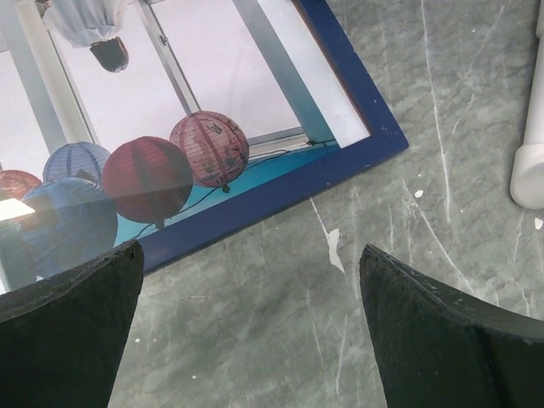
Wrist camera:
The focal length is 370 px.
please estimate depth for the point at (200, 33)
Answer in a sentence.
The point at (200, 33) is at a depth of 28.5 cm.
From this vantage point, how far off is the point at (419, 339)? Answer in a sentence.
The range from the camera to the point at (419, 339) is 9.1 cm.
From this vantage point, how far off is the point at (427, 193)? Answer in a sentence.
The point at (427, 193) is at a depth of 29.5 cm.
